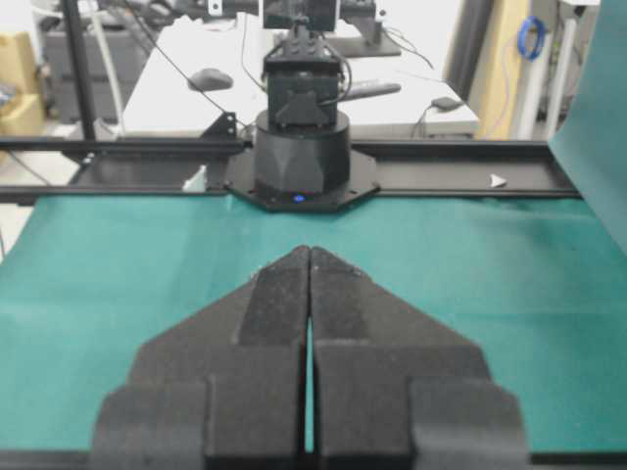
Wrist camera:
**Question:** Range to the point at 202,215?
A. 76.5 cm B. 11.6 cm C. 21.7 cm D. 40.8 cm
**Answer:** A.

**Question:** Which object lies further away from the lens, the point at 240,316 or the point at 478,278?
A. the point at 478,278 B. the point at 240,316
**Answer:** A.

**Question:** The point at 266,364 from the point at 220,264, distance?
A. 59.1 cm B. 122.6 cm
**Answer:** A.

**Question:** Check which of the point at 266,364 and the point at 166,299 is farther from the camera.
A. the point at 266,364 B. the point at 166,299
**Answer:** B.

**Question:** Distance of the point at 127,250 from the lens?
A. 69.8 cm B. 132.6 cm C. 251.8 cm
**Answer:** A.

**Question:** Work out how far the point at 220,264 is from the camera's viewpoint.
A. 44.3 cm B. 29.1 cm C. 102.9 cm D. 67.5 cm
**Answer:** D.

